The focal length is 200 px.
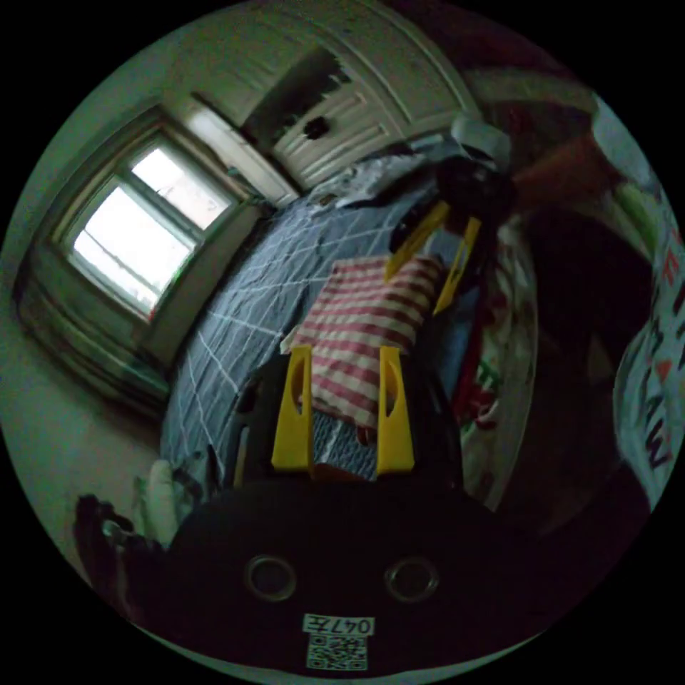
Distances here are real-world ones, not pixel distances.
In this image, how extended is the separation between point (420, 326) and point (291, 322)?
0.320 meters

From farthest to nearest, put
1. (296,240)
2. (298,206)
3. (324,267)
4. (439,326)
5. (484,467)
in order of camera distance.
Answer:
(298,206), (296,240), (324,267), (439,326), (484,467)

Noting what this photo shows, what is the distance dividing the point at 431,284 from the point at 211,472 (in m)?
0.575

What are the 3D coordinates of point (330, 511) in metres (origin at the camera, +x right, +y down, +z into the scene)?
(-0.004, 0.044, 0.044)

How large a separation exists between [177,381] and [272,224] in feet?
5.160

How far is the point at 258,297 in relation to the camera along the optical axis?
72.8cm

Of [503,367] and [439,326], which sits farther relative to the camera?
[439,326]

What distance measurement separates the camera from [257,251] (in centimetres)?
131.3

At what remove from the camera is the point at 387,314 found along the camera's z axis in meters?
0.231

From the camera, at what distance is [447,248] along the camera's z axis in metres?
0.295

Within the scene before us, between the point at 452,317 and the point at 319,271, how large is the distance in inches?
15.89

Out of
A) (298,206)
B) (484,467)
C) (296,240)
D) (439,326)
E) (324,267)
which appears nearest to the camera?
(484,467)

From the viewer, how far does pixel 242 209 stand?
152.2cm

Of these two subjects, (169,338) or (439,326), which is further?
(169,338)

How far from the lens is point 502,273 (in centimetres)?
22.1

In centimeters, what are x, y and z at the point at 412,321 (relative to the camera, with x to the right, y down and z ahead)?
(7.8, -3.1, 22.7)

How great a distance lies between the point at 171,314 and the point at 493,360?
2.046m

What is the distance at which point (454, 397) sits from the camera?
18.1 centimetres

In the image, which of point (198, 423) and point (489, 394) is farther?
point (198, 423)

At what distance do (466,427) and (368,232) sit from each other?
1.667ft

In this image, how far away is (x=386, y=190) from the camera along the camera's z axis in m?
0.510

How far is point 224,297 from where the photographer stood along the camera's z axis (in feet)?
3.910

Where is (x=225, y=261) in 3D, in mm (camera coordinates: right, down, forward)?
(-1119, -801, 1566)
